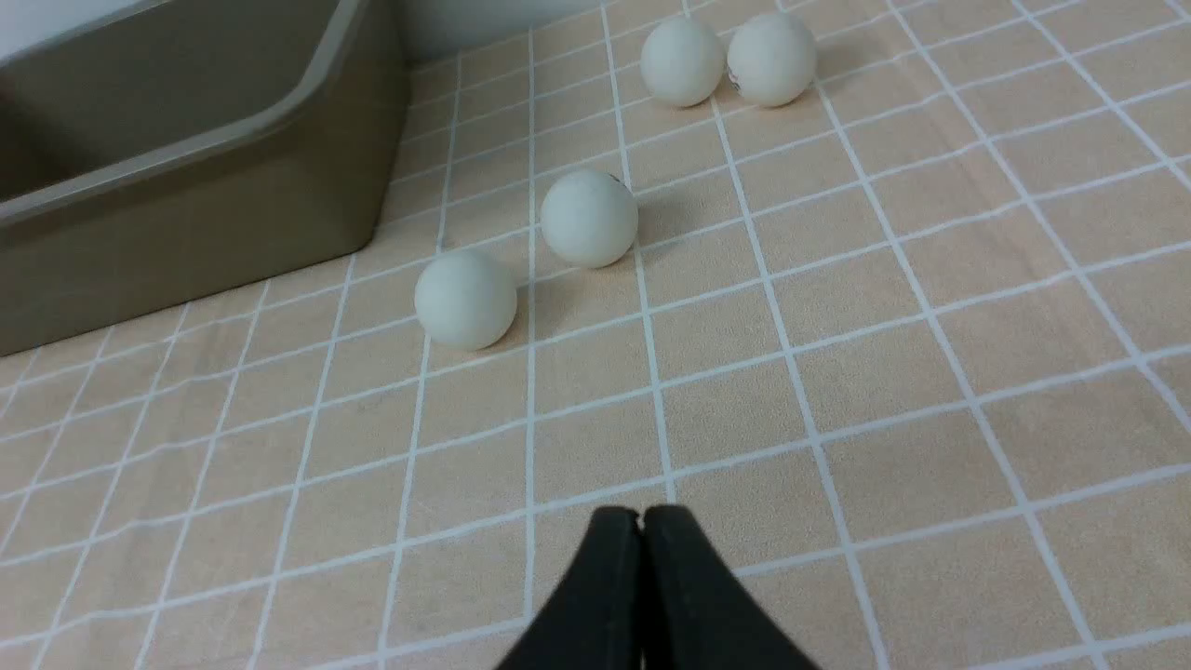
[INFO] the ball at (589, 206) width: 1.6 inches.
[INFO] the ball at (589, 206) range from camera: 12.9 inches.
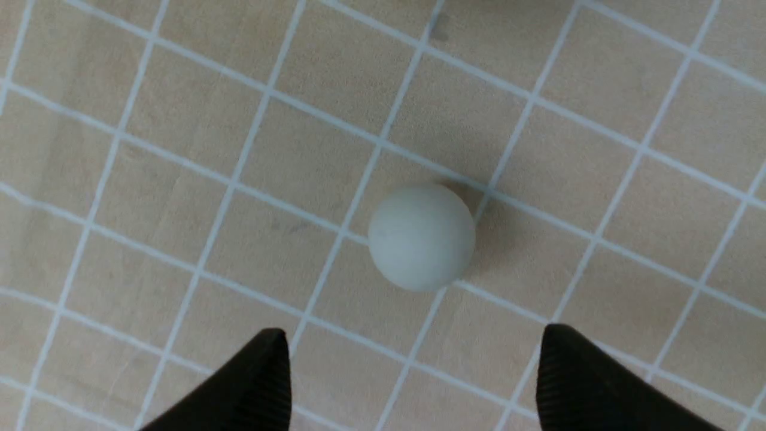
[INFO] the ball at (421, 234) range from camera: 7.3 inches.
